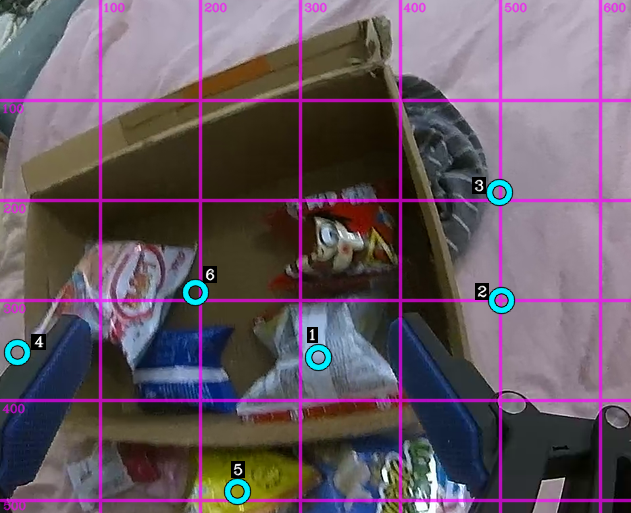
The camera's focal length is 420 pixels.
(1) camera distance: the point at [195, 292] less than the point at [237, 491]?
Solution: No
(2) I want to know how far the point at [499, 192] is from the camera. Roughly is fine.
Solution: About 31 cm
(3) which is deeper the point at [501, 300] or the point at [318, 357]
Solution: The point at [501, 300]
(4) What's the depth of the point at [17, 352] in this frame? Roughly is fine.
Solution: About 37 cm
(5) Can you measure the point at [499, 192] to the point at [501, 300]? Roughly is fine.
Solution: About 9 cm
